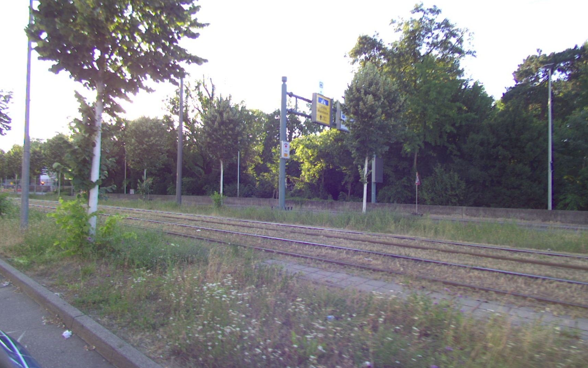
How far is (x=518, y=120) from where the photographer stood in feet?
72.9

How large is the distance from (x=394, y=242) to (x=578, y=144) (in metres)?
19.6

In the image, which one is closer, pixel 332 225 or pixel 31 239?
pixel 31 239

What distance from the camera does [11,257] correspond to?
21.8ft

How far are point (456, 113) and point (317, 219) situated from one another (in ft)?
55.0

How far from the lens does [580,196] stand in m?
20.2

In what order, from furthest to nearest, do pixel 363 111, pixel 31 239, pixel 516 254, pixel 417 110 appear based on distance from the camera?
pixel 417 110 → pixel 363 111 → pixel 516 254 → pixel 31 239

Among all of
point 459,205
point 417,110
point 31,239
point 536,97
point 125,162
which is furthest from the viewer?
point 125,162

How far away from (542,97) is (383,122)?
38301 millimetres

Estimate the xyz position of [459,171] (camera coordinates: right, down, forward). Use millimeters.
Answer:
(11645, -821, 24337)

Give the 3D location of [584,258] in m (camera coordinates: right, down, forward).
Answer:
(6.30, 1.57, 7.52)

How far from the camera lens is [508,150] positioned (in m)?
22.4

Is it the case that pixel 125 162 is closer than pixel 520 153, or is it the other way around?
pixel 520 153

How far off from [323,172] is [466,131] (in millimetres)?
12506

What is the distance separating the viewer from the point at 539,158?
21.8 metres

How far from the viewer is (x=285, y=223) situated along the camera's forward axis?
585 inches

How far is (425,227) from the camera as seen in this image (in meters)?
12.4

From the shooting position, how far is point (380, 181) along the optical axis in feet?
88.9

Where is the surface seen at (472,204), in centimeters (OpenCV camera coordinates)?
(1227, 138, 2380)

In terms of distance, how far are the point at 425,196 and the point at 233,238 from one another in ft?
60.2

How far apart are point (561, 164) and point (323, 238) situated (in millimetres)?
21187

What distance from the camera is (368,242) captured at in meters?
9.38

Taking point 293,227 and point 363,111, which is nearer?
point 293,227
